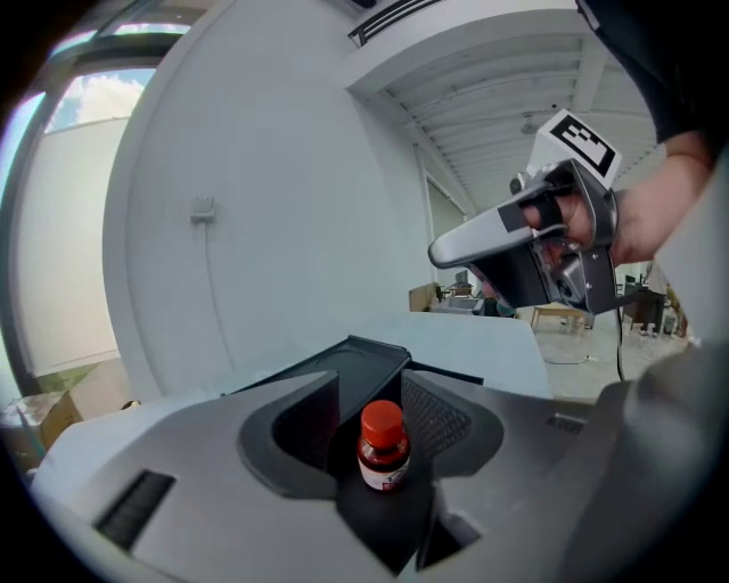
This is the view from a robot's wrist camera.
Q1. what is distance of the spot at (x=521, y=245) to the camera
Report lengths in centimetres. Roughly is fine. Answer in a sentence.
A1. The z-distance from the camera to the spot at (x=521, y=245) is 9cm.

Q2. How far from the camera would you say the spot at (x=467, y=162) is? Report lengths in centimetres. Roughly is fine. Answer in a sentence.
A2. From where the picture was taken, the spot at (x=467, y=162) is about 242cm away.

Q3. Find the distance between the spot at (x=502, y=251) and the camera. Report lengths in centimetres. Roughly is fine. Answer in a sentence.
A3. The spot at (x=502, y=251) appears at a camera distance of 10cm.

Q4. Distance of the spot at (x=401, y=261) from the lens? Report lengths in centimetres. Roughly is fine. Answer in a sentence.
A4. Looking through the camera, the spot at (x=401, y=261) is about 142cm away.

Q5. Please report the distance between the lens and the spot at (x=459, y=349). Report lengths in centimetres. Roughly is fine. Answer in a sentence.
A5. The spot at (x=459, y=349) sits 38cm from the camera.

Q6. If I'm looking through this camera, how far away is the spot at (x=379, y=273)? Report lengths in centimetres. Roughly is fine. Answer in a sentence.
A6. The scene depth at the spot at (x=379, y=273) is 120cm.

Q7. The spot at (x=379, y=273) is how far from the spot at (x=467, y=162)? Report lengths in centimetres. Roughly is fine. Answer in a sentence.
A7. From the spot at (x=467, y=162) to the spot at (x=379, y=273) it is 305cm.

